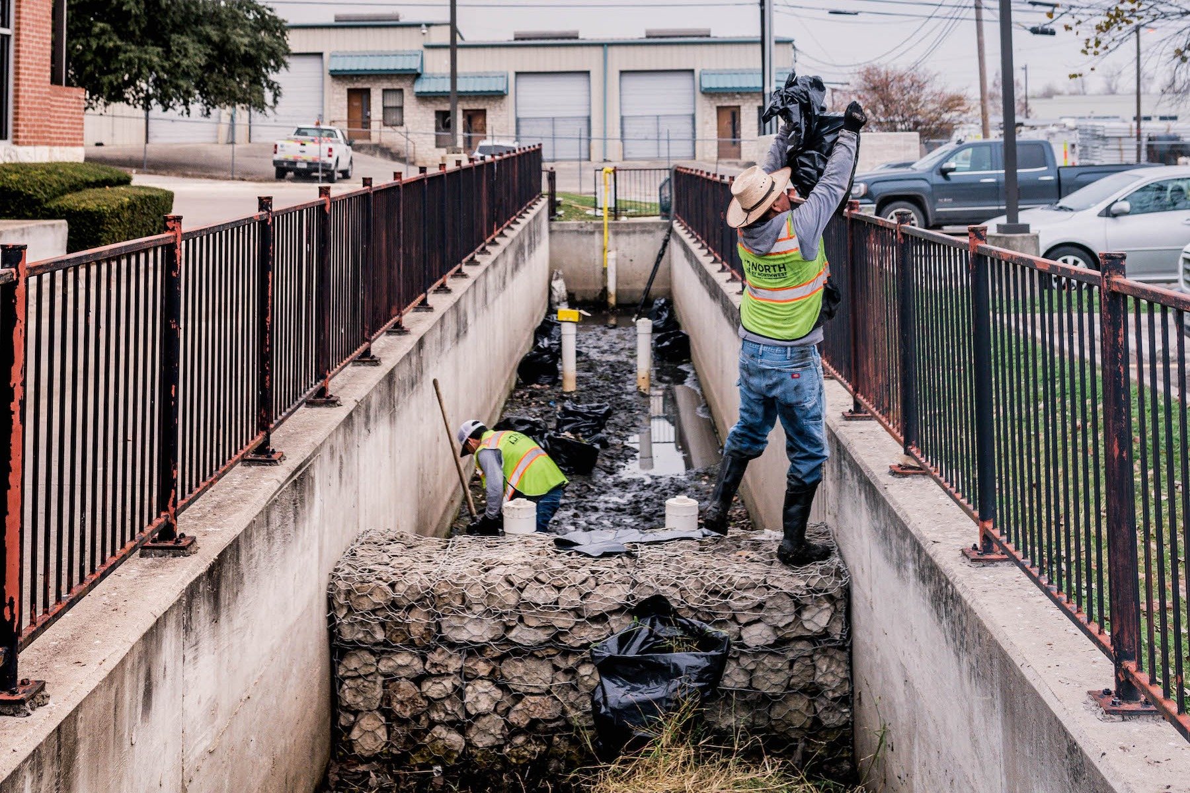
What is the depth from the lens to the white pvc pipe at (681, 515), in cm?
752.3
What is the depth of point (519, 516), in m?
8.219
